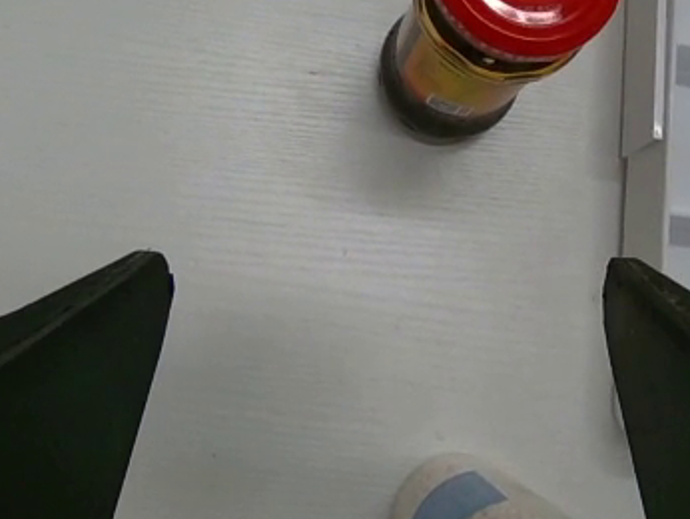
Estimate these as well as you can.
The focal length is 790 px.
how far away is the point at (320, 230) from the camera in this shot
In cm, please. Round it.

36 centimeters

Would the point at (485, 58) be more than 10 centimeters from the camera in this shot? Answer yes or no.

yes

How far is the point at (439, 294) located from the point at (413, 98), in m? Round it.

0.09 meters

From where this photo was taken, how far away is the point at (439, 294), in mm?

365 millimeters

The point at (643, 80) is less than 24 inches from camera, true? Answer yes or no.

yes

